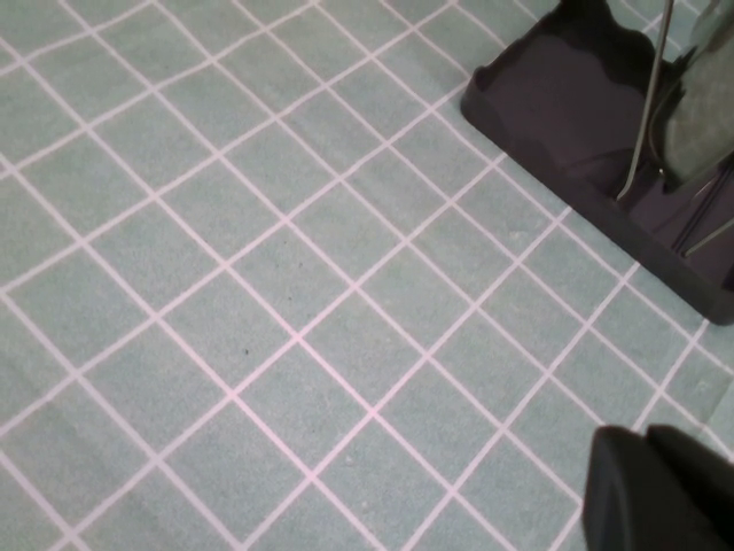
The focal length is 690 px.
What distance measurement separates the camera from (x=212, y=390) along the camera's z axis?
0.29m

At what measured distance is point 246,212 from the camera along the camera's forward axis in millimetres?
335

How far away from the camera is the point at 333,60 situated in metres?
0.39

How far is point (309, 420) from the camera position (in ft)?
0.98

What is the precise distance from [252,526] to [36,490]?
0.08 metres

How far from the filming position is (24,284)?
0.29 meters

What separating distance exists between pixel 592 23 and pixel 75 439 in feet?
1.29

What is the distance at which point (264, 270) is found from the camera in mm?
325

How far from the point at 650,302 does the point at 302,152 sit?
0.661 ft

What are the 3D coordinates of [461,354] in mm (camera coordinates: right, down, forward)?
(46, 31, 332)

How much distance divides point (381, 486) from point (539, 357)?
10.4 cm

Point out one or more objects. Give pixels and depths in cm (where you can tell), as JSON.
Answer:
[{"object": "lid", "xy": [702, 115], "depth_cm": 29.2}, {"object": "rack", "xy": [574, 115], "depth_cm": 42.7}, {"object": "wire", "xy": [653, 80]}]

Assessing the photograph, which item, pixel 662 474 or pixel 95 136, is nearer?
pixel 662 474

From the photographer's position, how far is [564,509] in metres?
0.31

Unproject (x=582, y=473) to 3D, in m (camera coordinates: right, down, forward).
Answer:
(0.100, 0.084, 0.322)

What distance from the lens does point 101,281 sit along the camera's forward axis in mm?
303

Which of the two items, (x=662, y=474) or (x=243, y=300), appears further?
(x=243, y=300)
